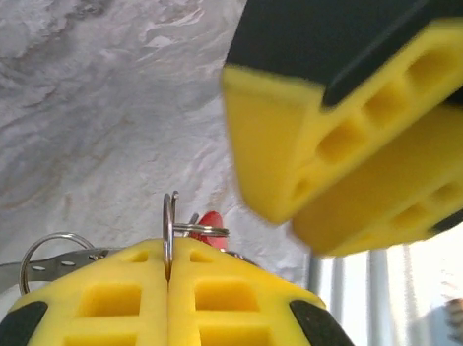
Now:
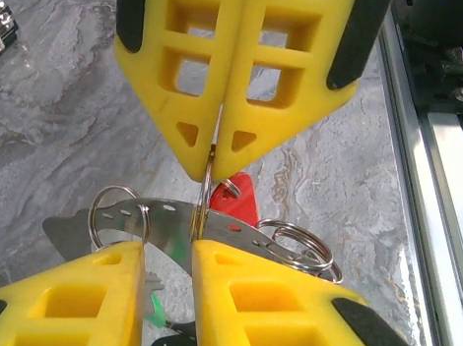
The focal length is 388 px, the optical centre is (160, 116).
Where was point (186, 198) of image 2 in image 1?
[128, 192]
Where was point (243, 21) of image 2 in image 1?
moved
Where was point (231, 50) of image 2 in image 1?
moved
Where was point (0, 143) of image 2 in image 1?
out of view
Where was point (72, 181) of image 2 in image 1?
[17, 144]
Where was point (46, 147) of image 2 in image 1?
out of view
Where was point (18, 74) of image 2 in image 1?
out of view
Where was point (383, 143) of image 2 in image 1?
hidden
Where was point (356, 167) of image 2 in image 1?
hidden
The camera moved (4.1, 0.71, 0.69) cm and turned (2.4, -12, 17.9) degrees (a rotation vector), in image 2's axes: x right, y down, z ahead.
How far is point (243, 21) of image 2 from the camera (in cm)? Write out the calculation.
Same point in image 1: it moved, so can't triangulate
Depth by eye ≈ 7.6 cm
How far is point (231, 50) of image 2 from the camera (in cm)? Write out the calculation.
Same point in image 1: it moved, so can't triangulate
Depth by eye ≈ 7.9 cm
